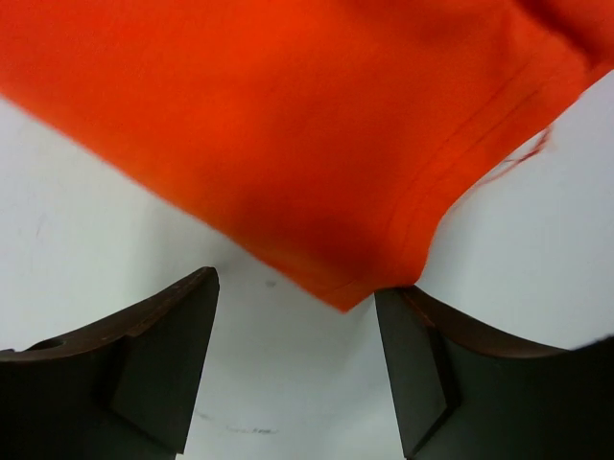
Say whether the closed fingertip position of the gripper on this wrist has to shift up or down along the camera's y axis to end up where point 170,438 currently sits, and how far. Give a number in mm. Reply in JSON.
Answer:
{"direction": "down", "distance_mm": 40}

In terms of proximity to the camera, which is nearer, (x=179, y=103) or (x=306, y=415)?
(x=179, y=103)

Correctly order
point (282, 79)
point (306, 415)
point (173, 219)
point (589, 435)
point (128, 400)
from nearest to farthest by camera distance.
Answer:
point (589, 435)
point (128, 400)
point (282, 79)
point (173, 219)
point (306, 415)

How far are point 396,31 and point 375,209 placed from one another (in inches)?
2.11

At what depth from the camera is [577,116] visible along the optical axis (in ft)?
0.390

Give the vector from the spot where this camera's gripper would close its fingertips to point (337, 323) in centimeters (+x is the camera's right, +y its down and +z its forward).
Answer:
(2.0, 2.2, 1.0)

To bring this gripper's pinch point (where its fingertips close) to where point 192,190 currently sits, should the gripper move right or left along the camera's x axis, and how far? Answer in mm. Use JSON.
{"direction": "left", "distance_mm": 33}

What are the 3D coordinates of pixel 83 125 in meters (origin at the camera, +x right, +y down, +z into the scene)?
(-0.073, -0.036, 0.123)

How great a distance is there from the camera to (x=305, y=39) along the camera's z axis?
10.9cm

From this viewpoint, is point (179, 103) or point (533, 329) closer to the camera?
point (179, 103)

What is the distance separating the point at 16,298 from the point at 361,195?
15.5cm

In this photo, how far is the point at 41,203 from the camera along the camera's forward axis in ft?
0.464

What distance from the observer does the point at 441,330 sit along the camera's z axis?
8.3 cm

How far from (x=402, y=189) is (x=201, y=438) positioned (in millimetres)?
169

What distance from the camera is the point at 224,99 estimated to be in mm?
116

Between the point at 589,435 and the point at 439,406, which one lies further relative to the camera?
the point at 439,406

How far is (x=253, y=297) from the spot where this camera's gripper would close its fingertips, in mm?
20

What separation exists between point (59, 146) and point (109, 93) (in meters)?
0.032

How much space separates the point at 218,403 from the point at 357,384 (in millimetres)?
70

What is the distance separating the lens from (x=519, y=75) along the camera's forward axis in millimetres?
108

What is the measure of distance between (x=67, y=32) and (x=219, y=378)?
14.8cm

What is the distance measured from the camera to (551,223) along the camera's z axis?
136 millimetres

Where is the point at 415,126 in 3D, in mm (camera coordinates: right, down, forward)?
(35, -34, 116)

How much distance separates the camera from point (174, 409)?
10.5cm

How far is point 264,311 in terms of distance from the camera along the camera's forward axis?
15.9cm

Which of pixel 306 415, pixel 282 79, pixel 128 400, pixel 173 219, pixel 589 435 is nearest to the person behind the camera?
pixel 589 435

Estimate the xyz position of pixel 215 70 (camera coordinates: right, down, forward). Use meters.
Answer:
(-0.027, -0.050, 0.113)
